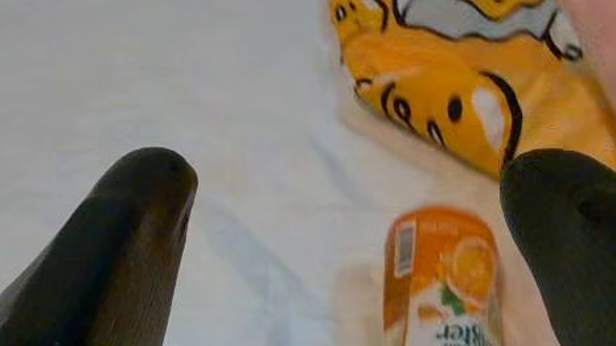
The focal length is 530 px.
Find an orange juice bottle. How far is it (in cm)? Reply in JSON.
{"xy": [440, 334], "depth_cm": 21.7}
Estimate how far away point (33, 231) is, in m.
0.360
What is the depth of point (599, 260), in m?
0.073
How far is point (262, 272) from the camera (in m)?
0.306
